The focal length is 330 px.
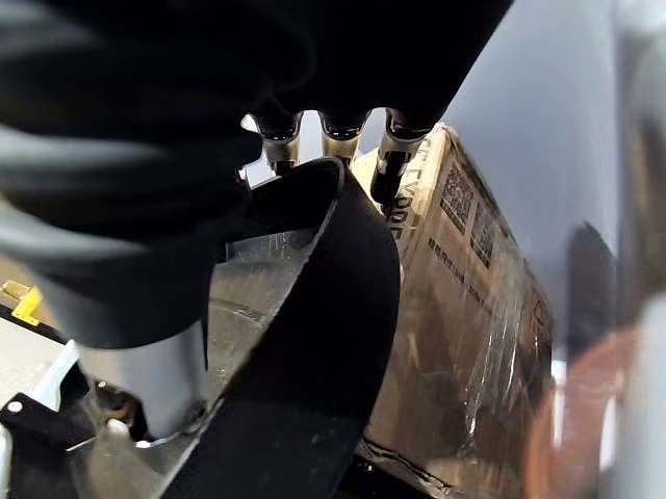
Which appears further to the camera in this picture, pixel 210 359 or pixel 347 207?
pixel 210 359

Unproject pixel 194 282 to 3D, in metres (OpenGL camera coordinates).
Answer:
(-0.025, -0.003, -0.067)

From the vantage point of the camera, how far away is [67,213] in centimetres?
5.1

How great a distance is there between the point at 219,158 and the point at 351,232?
0.054 metres

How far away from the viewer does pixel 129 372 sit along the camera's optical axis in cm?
7.3

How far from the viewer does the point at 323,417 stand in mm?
91

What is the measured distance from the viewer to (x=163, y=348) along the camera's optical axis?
0.073 meters

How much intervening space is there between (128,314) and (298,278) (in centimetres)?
4.2

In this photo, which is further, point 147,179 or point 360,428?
point 360,428

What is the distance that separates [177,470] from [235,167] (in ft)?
0.215

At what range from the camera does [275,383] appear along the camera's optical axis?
8.4 cm

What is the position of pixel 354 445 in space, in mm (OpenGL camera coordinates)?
(10, -51, -94)

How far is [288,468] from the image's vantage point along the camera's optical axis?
9.0 cm

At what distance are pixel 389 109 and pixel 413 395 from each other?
11.9 cm

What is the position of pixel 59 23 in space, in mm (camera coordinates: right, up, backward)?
(-30, 29, -38)

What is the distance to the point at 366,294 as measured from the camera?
10.5 centimetres

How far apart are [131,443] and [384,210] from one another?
0.448 feet

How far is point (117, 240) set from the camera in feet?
0.179

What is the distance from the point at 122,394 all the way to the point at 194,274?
3.6cm

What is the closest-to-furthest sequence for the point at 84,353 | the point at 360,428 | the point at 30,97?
the point at 30,97 < the point at 84,353 < the point at 360,428

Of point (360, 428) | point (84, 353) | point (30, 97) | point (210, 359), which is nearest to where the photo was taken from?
point (30, 97)

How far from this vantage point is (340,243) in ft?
0.331

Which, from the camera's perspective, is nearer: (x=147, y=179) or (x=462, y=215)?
(x=147, y=179)
